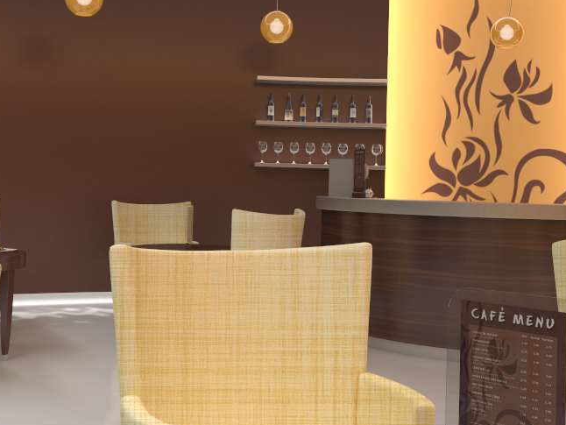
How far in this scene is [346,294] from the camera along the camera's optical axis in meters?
2.12

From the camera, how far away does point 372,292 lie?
18.9ft

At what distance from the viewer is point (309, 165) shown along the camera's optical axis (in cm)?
776

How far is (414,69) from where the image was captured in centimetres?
863

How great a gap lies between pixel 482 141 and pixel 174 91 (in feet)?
11.0

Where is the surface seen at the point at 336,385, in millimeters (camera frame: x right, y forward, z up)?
(144, 2106, -460)

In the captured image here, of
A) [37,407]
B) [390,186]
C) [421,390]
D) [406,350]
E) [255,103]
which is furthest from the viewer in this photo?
[390,186]

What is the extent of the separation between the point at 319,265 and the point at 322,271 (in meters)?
0.02

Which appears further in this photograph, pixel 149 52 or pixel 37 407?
pixel 149 52

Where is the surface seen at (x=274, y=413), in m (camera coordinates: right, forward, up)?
(-0.02, 2.14, -0.54)

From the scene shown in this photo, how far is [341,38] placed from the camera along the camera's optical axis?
7966mm

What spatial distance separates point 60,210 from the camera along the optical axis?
746 cm

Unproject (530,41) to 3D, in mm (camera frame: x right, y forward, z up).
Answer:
(2652, 8269, 1831)

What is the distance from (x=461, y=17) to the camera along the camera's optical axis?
847 centimetres

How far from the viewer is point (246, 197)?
314 inches

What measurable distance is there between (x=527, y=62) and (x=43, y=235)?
5.31 metres

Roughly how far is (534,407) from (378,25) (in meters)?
7.17

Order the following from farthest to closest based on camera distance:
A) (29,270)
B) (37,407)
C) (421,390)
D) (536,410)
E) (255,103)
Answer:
(255,103)
(29,270)
(421,390)
(37,407)
(536,410)

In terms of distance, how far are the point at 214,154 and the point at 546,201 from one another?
354 cm

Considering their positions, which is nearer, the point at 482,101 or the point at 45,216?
the point at 45,216

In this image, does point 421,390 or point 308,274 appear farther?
point 421,390

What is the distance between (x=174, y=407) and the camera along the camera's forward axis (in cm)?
199

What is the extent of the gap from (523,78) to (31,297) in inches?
218
